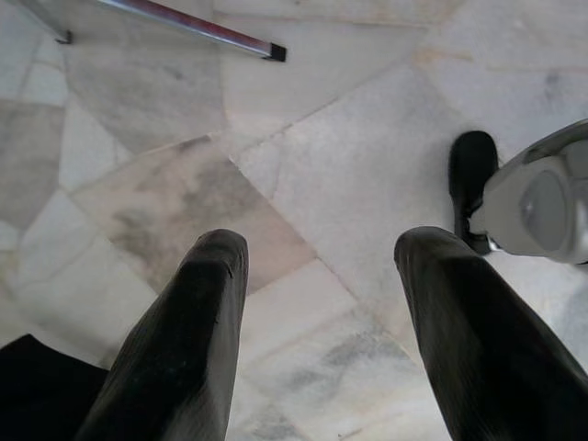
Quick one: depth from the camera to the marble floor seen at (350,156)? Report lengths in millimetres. It's about 621 millimetres away.
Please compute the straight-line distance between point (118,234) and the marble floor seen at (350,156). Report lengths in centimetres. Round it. My estimate is 47 centimetres.
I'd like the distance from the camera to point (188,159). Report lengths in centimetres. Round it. It's roughly 67 centimetres from the lens.
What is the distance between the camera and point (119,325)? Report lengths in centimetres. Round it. Estimated at 78 centimetres.
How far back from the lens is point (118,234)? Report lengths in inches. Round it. I'd estimate 29 inches.
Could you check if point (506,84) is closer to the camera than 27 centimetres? No.
